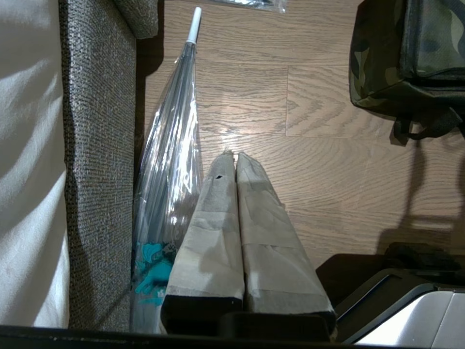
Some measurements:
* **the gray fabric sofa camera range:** 31.1 centimetres
